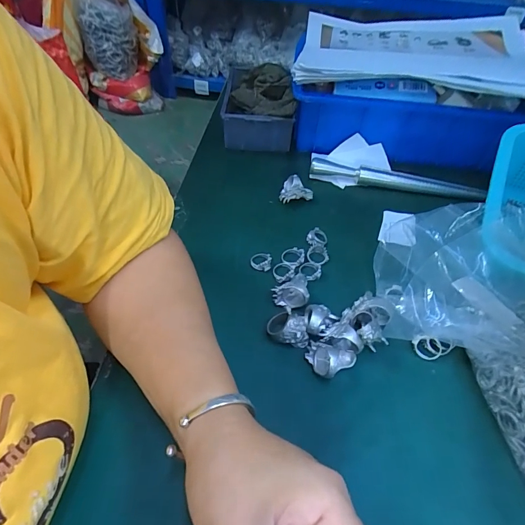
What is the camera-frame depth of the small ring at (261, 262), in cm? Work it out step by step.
Edge pixels: (250, 262), (271, 262)
Real size across the view ≈ 2.2 cm
Size in pixels = 271 − 250 = 21 px
Focal length ≈ 360 px
Depth = focal length × real size ÷ size in pixels = 360 × 2.2 ÷ 21 = 37.7 cm
